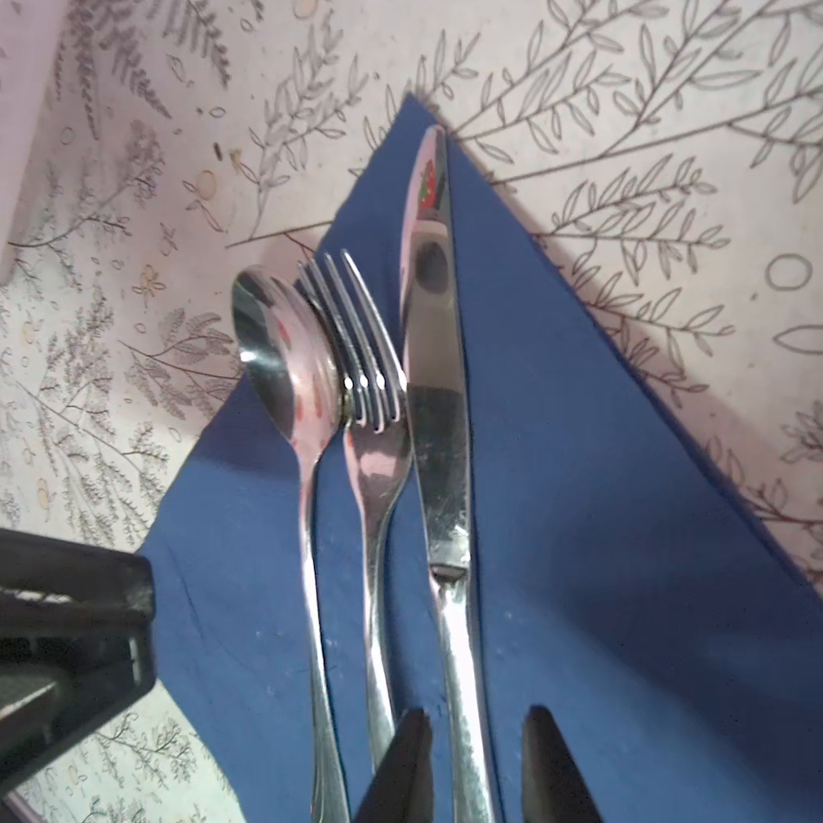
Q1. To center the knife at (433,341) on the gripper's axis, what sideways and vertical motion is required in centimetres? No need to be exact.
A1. left by 1 cm / up by 5 cm

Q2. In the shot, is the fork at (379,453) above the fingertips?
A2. yes

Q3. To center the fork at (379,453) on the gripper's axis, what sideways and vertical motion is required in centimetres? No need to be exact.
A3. left by 2 cm / up by 2 cm

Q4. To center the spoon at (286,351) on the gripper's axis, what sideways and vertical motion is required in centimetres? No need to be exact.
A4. left by 4 cm / up by 4 cm

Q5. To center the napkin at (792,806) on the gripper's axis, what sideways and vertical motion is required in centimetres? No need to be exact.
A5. right by 6 cm / down by 1 cm

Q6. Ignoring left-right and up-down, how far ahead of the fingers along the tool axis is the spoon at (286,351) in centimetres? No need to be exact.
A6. 6 cm

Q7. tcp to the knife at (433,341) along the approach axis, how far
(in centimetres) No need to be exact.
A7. 6 cm

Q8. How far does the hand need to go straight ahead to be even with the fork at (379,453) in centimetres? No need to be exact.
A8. 6 cm

